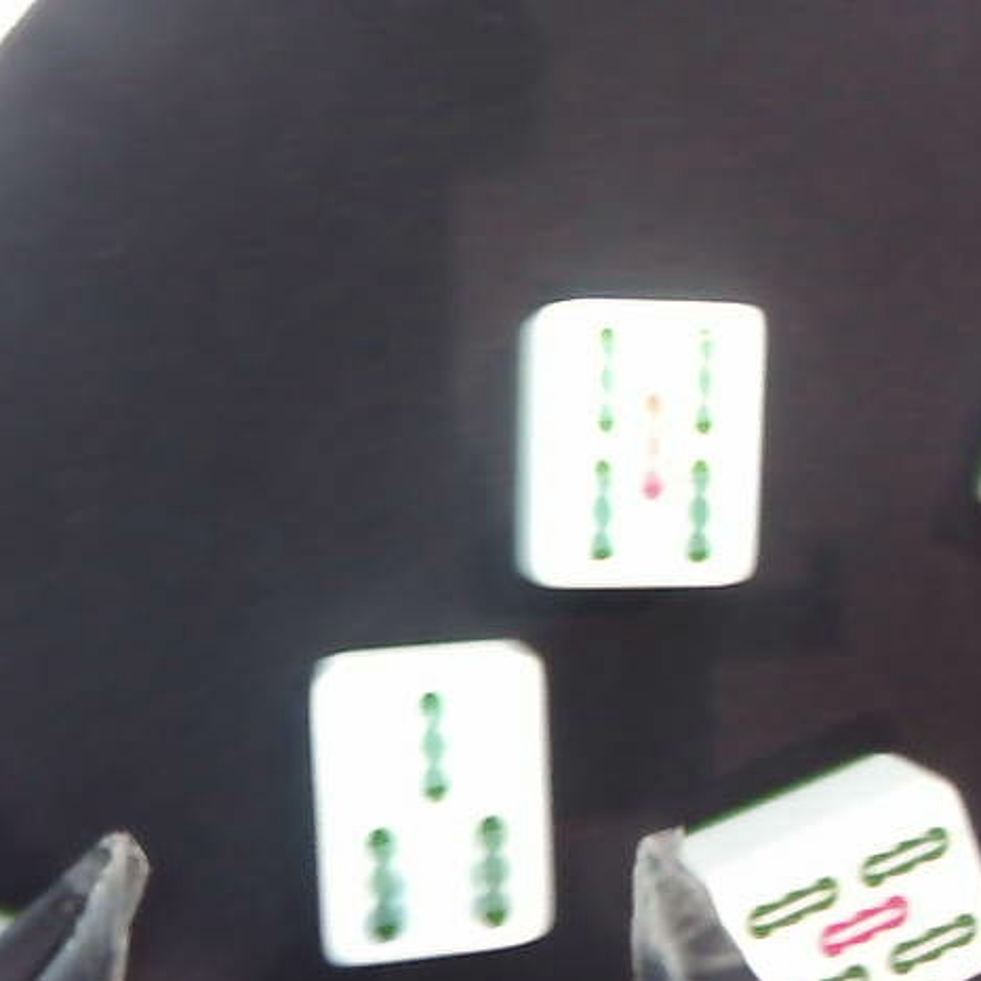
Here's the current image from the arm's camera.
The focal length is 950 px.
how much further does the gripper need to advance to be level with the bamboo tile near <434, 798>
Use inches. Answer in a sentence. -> The bamboo tile near <434, 798> lies ahead of the gripper tips, along the gripper axis, by 1.6 inches.
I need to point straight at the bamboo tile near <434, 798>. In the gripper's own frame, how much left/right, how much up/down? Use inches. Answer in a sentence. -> The gripper should go 0.1 inches to the right and 1.1 inches down.
